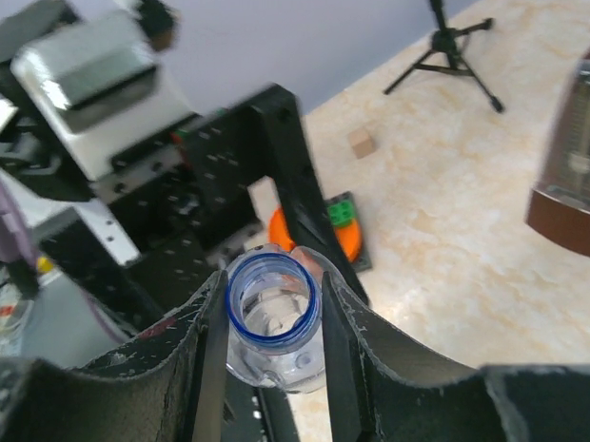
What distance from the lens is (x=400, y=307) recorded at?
47.4 centimetres

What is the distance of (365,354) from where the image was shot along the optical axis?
0.078 metres

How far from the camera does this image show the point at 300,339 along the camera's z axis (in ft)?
0.464

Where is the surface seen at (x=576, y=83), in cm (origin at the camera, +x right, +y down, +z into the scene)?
(20.9, -10.2, 30.6)

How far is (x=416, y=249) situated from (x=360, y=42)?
430 millimetres

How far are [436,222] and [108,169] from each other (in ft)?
1.358

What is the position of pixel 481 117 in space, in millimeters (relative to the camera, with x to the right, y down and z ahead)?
(252, -140, 559)

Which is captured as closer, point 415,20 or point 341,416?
point 341,416

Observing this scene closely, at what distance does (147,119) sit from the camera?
186 mm

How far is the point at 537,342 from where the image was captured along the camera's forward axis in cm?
39.1

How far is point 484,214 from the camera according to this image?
48.5 centimetres

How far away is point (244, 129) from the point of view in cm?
20.6

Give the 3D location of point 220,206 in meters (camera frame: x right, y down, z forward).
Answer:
(-0.040, -0.008, 0.220)

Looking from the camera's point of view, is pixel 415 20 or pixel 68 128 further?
pixel 415 20

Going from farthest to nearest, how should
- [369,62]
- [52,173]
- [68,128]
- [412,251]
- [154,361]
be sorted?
[369,62] → [412,251] → [52,173] → [68,128] → [154,361]

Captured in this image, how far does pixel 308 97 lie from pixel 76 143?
65.5cm

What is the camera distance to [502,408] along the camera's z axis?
1.35 inches

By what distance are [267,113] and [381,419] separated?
0.159 m

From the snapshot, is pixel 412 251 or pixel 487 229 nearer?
pixel 487 229

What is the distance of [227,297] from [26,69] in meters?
0.108

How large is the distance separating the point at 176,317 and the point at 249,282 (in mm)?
46

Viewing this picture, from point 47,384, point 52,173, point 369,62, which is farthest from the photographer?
point 369,62

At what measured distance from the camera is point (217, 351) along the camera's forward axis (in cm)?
10.5
